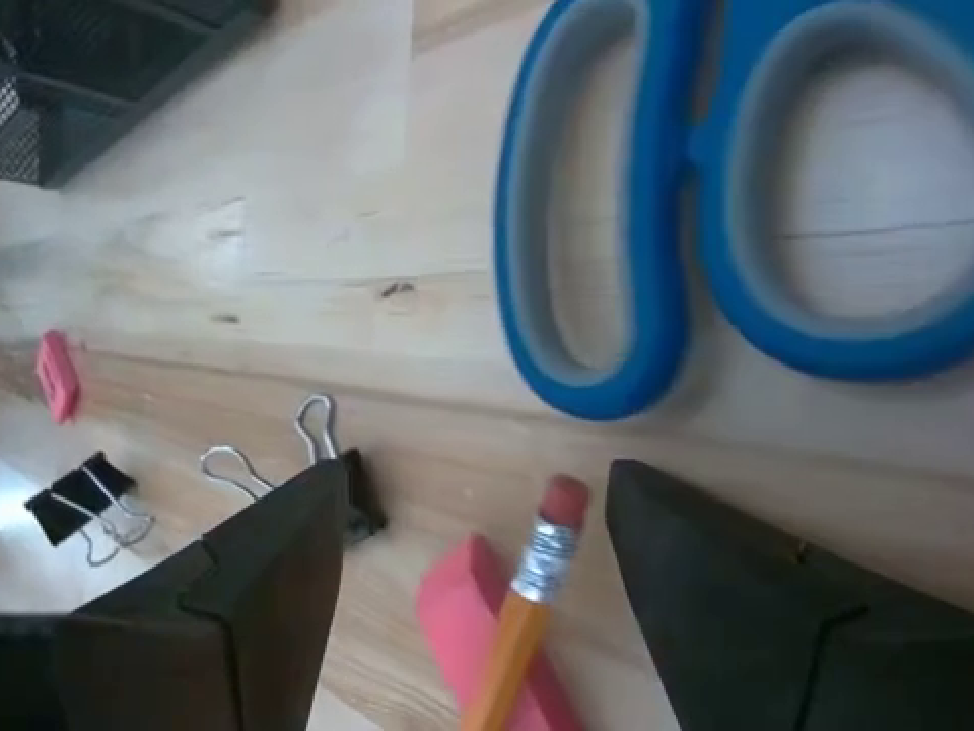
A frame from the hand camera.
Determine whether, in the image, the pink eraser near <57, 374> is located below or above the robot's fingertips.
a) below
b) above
b
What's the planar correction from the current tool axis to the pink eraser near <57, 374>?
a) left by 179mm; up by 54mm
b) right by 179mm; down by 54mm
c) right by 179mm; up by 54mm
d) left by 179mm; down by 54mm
d
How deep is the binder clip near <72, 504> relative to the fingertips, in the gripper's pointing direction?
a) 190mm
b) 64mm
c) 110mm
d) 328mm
c
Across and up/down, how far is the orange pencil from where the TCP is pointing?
right by 11mm; down by 2mm
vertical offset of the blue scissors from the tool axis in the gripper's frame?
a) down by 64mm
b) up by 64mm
b
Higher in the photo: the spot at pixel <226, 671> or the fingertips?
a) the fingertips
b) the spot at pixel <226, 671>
a
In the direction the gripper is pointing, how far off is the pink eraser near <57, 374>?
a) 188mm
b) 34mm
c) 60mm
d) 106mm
a
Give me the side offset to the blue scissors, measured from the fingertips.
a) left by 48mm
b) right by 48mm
b
